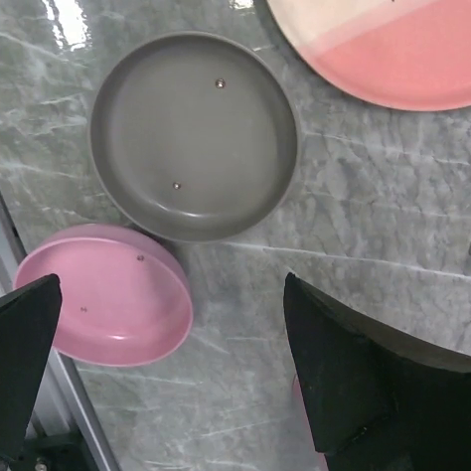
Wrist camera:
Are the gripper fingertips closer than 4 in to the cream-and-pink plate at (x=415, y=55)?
No.
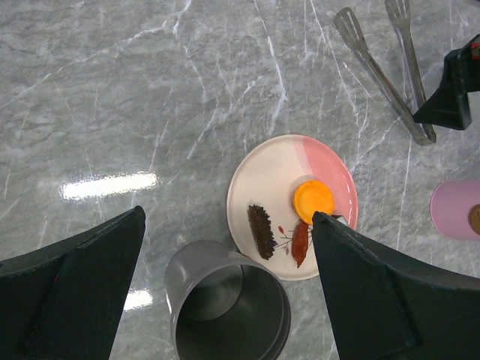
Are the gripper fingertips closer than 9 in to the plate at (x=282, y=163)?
No.
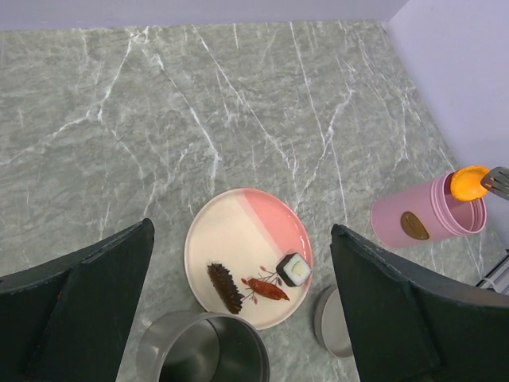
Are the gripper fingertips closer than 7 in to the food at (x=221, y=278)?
No.
